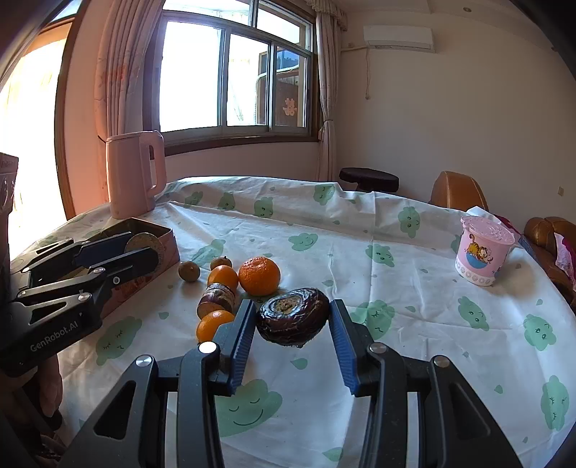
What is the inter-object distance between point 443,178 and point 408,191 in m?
0.98

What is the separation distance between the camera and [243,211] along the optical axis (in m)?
0.45

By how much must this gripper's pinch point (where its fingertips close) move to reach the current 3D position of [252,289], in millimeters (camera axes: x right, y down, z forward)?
(-41, 7, 97)

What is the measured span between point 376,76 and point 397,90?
292 millimetres

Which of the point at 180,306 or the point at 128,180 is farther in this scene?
the point at 128,180

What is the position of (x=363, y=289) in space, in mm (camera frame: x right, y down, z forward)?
(85, 49, 247)

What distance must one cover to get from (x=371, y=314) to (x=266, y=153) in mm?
1741

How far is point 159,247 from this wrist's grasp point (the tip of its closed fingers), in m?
0.10

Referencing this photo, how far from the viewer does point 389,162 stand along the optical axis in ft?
6.87

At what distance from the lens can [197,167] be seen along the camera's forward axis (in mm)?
1273

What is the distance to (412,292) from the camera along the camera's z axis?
241 millimetres

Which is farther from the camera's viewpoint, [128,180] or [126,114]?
[126,114]

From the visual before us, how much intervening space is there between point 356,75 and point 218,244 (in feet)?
8.56

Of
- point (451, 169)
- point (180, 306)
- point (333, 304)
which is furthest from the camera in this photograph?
point (451, 169)

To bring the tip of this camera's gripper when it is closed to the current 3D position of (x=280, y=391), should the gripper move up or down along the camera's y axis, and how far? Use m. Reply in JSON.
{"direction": "down", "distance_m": 0.072}

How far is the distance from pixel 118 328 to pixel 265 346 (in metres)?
0.16

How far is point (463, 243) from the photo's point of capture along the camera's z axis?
26.5 cm

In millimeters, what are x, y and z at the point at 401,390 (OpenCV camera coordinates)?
(34, 43, 51)

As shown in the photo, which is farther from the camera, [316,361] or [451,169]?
[451,169]

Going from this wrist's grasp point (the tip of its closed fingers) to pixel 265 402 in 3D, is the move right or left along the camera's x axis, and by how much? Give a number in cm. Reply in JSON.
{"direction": "left", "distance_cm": 1.9}

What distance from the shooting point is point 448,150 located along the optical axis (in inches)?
65.14

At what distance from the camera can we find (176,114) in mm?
1082

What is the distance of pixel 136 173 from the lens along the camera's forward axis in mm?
418

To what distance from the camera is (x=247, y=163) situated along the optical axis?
5.213 feet

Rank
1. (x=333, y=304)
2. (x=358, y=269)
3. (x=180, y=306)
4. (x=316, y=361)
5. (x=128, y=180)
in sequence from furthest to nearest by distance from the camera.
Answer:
(x=128, y=180) > (x=358, y=269) > (x=180, y=306) > (x=316, y=361) > (x=333, y=304)

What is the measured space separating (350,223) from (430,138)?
7.115 feet

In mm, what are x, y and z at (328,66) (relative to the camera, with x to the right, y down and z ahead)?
(387, -1854, 1665)
